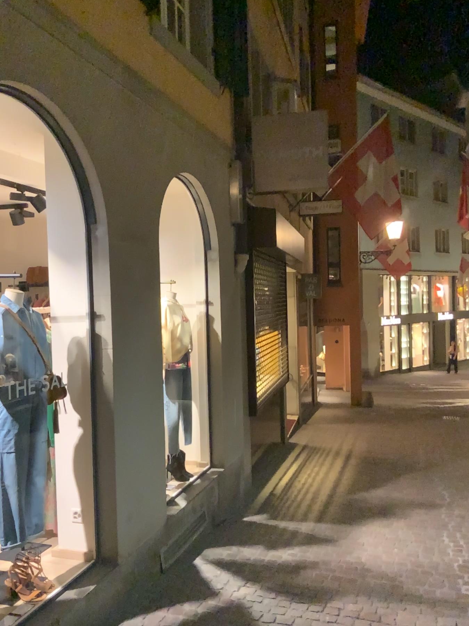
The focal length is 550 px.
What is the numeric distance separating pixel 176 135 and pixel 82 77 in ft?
4.29

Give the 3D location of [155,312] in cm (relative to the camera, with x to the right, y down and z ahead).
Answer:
(-52, 0, 370)

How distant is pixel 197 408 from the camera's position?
5.00 metres

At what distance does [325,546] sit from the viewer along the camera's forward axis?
428 cm

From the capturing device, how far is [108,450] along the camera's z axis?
3.40 metres

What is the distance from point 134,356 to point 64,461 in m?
0.74

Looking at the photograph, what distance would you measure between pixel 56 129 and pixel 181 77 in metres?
1.87

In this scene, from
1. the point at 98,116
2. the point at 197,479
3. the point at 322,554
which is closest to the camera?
the point at 98,116

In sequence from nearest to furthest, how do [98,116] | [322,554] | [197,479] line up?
[98,116]
[322,554]
[197,479]

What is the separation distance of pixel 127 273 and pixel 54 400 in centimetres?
90

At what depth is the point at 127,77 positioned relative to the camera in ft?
11.6

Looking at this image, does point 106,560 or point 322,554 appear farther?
point 322,554

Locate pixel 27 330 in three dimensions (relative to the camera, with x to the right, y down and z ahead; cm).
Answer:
(-110, 9, 297)

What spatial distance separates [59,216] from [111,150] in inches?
20.0

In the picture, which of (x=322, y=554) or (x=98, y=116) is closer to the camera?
(x=98, y=116)

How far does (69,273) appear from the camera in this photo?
336cm

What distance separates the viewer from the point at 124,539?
3359mm

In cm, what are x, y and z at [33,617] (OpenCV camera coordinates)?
(-99, 151, 275)

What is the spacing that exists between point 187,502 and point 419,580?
5.90 ft

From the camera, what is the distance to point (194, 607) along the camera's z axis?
3281 mm

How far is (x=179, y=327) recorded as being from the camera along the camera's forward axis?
4843 millimetres

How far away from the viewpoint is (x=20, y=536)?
2942 millimetres
